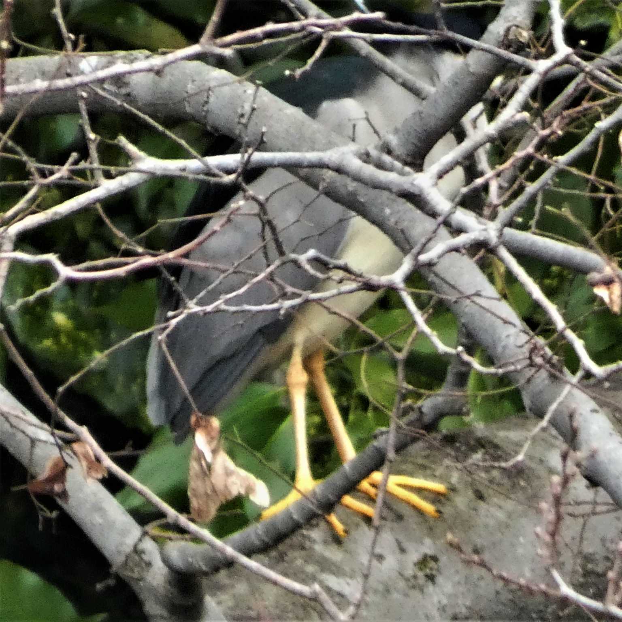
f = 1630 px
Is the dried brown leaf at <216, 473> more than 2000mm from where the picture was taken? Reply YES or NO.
NO.

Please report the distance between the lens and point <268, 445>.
It's 162.3cm away.

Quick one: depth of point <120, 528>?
Depth: 121.6cm.

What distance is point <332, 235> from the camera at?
Its depth is about 161.8cm.

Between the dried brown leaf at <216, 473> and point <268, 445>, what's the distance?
52.6cm or so.

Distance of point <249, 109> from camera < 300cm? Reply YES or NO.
YES.

